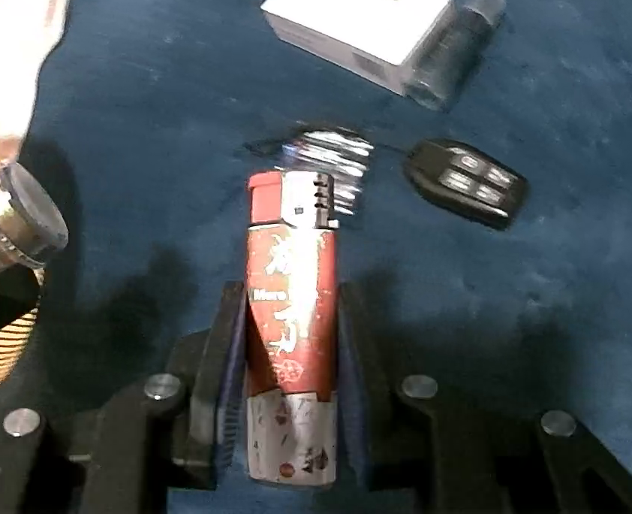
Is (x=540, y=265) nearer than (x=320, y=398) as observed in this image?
No

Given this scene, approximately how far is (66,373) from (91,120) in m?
0.203

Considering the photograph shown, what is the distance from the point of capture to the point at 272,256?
0.115 meters

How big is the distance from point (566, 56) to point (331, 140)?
15.7 cm

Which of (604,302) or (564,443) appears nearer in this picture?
(564,443)

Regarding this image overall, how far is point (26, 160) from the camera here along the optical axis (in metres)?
0.350

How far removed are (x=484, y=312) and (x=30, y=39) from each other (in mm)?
534

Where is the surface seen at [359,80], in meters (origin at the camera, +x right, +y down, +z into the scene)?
(0.029, -0.109, 0.273)

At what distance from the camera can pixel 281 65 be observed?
29.2cm

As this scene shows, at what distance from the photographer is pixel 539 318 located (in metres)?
0.203

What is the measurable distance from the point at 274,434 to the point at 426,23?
0.227m

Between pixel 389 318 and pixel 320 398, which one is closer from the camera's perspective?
pixel 320 398

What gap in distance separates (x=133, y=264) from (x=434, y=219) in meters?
0.186

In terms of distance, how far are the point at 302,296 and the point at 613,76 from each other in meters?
0.240

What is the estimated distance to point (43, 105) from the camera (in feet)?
1.203

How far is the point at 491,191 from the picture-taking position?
8.38 inches

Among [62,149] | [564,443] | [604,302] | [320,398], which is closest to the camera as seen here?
[564,443]

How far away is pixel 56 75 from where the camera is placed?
1.231 ft

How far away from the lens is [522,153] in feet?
0.745

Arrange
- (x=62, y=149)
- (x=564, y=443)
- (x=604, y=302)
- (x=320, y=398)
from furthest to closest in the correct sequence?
(x=62, y=149) → (x=604, y=302) → (x=320, y=398) → (x=564, y=443)

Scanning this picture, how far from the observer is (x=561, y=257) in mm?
206

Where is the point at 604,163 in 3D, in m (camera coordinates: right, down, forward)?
(0.156, -0.044, 0.209)

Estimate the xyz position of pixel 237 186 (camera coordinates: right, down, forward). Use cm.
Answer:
(-4.7, -4.2, 27.4)
